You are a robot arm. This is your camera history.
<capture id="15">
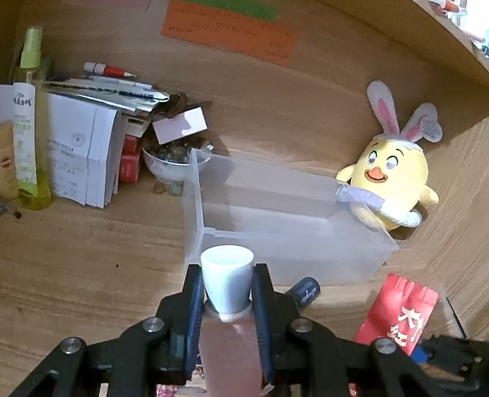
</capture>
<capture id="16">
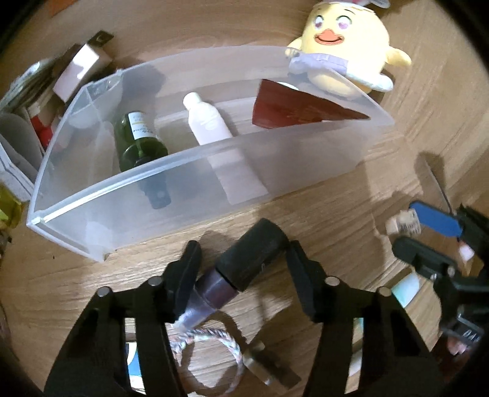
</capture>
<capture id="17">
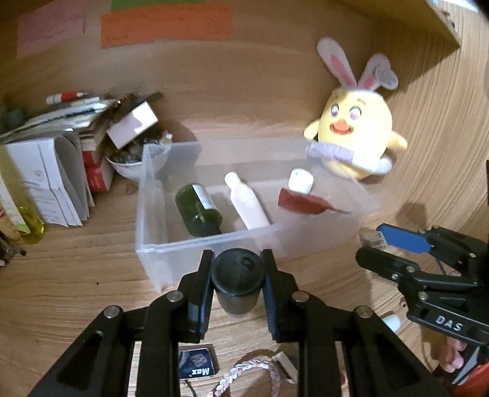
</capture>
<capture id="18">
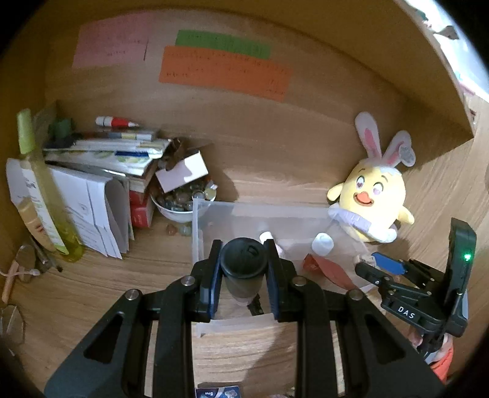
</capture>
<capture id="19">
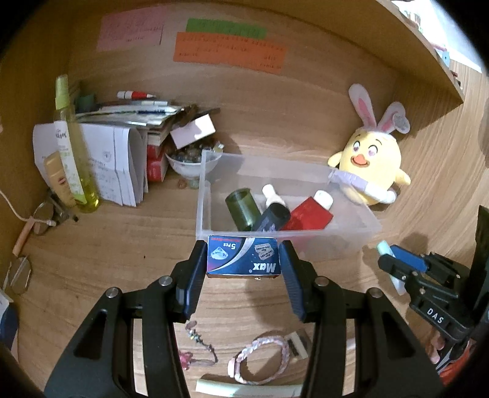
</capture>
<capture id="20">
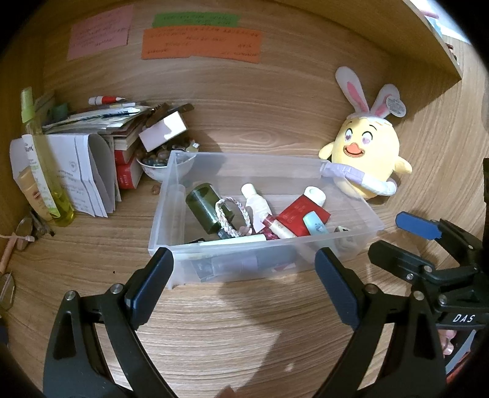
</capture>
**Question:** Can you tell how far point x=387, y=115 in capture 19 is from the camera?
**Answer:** approx. 31.9 centimetres

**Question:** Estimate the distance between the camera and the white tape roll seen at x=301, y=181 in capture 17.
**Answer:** approx. 31.6 centimetres

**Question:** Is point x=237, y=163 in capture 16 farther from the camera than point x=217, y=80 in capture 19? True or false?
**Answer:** false

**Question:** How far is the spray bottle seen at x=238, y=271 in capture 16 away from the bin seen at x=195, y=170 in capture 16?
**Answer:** approx. 5.9 centimetres

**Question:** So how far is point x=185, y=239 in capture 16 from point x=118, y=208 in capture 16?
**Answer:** approx. 6.2 centimetres

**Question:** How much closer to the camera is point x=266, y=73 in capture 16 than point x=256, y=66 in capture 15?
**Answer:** 20.6 centimetres

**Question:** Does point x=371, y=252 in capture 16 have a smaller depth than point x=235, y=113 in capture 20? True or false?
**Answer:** true

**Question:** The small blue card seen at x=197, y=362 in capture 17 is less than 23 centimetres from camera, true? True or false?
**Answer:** true

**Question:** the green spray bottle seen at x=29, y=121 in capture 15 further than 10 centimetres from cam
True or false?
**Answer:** true

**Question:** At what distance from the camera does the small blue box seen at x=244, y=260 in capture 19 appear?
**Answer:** approx. 10.8 centimetres

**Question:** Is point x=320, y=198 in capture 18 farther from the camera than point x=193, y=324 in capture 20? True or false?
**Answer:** true

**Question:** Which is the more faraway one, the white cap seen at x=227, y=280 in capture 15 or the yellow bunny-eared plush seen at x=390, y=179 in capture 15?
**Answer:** the yellow bunny-eared plush

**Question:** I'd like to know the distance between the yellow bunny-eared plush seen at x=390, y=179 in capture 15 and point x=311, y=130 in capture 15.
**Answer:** approx. 17.1 centimetres

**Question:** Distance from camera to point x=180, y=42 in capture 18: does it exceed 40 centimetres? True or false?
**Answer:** false

